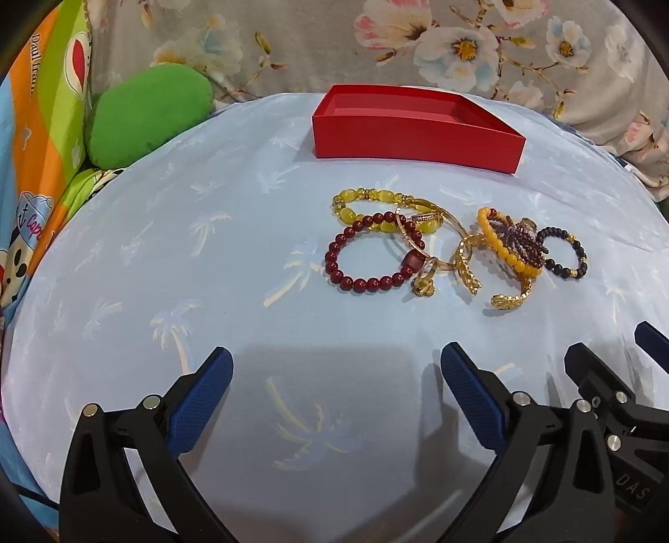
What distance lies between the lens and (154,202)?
0.241m

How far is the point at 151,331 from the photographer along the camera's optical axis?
0.133m

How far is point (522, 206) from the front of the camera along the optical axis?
0.636ft

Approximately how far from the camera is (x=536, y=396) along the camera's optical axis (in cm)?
9.3

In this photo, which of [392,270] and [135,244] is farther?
[135,244]

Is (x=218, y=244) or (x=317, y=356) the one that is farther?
(x=218, y=244)

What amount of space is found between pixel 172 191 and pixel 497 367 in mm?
343

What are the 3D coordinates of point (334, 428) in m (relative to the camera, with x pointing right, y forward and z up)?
(0.000, 0.100, -0.070)

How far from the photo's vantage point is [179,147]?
35.4 cm

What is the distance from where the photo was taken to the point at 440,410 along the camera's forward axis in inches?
3.96

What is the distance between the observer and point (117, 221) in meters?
0.229

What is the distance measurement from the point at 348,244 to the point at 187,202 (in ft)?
0.580

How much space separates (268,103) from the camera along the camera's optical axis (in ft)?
1.436

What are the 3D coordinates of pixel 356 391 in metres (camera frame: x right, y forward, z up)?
(0.010, 0.111, -0.056)

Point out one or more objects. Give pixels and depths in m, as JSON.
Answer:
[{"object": "pale blue cloth", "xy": [209, 250], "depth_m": 0.178}, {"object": "red box", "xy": [414, 137], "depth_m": 0.228}]

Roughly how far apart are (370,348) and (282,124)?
36.5 centimetres

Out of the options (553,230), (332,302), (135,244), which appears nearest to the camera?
(332,302)

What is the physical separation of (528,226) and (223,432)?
0.859 feet
